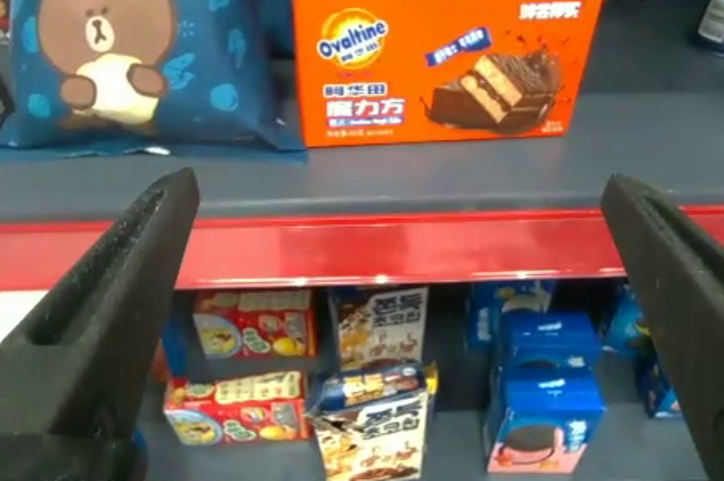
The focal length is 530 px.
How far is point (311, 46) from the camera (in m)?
0.29
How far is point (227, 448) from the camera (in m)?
0.61
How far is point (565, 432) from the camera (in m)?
0.52
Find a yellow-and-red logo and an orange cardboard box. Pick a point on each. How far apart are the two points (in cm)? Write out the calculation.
Yellow-and-red logo: pixel (350, 45), depth ≈ 29.7 cm
Orange cardboard box: pixel (442, 54), depth ≈ 30.7 cm
Difference in the image plane ≈ 5.4 cm
Depth difference = 30.7 - 29.7 = 1.0 cm
Straight-line distance = sqrt(difference in the image plane^2 + depth difference^2) = sqrt(5.4^2 + 1.0^2) = 5.5 cm
